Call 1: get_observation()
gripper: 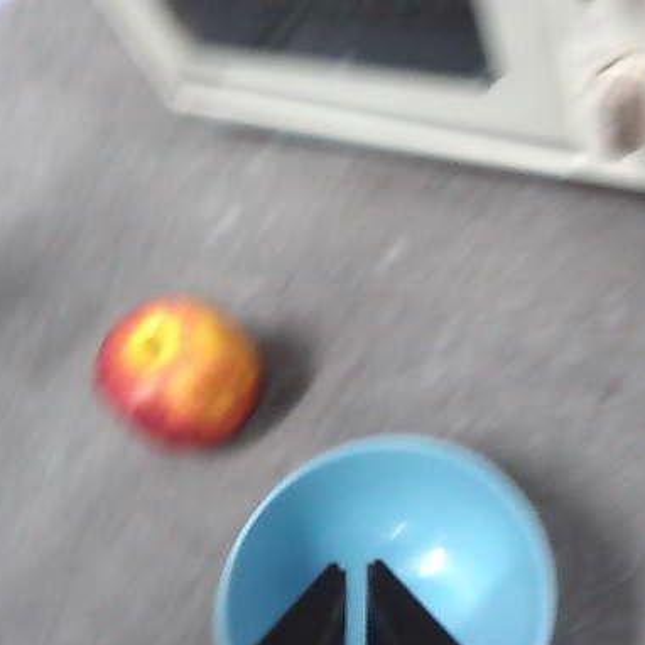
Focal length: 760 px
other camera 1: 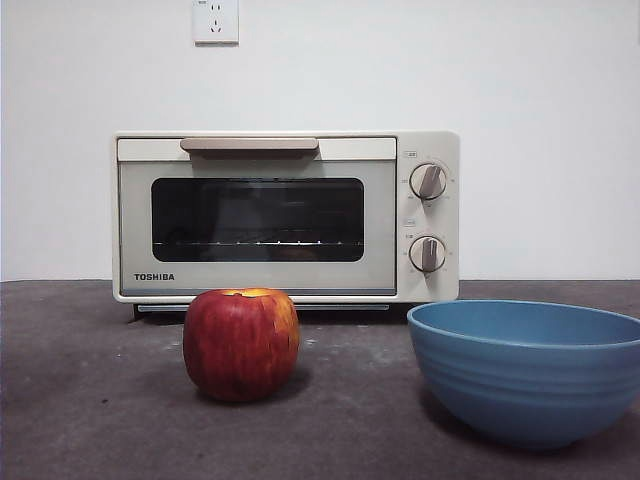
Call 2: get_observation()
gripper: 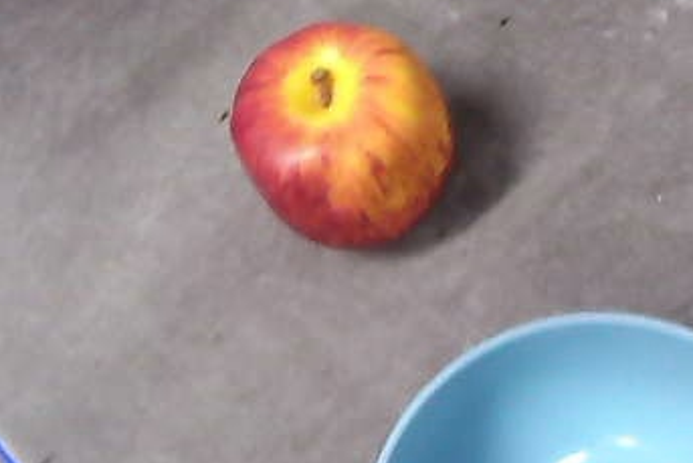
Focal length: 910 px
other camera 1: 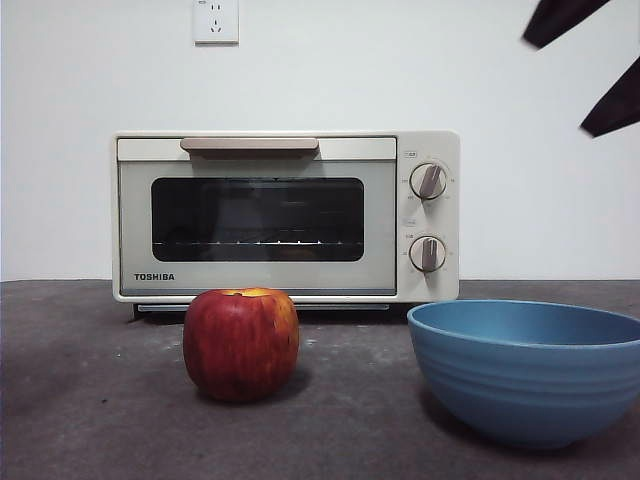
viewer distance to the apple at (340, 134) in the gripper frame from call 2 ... 29.6 centimetres.
